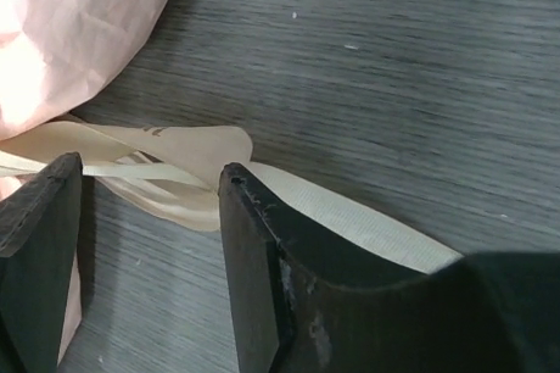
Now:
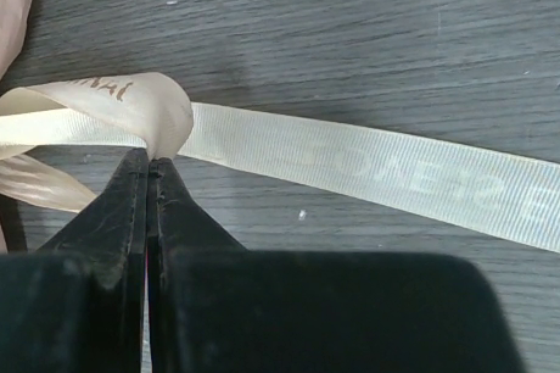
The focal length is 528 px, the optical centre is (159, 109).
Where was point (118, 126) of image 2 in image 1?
moved
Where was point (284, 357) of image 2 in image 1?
on the gripper
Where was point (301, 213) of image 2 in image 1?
hidden
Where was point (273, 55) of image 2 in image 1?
[464, 151]
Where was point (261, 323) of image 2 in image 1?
on the gripper
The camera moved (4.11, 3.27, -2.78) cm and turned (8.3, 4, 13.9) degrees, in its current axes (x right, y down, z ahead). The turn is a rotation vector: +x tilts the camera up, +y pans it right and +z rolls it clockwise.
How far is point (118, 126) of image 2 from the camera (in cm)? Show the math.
In image 1: it moved, so can't triangulate
Estimated depth ≈ 15.7 cm
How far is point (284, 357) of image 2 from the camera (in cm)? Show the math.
In image 1: it moves with the camera, so can't triangulate
Estimated depth ≈ 3.1 cm
